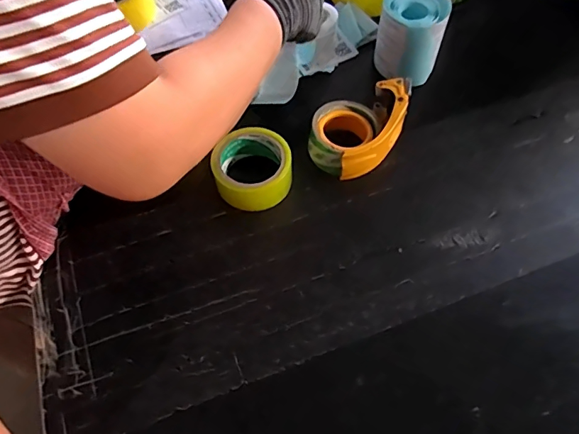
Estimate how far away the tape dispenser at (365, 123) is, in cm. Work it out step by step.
Edge pixels: (307, 148), (408, 105)
Physical size ≈ 14.4 cm
Size in pixels = sqrt((408 - 307)^2 + (148 - 105)^2) = 110 px
Focal length ≈ 450 px
Distance = focal length * physical size / size in pixels = 450 * 14.4 / 110 = 58.9 cm
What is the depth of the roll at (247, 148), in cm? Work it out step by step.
Edge pixels: (251, 126), (251, 211)
Physical size ≈ 10.7 cm
Size in pixels = 211 - 126 = 85 px
Distance = focal length * physical size / size in pixels = 450 * 10.7 / 85 = 56.6 cm
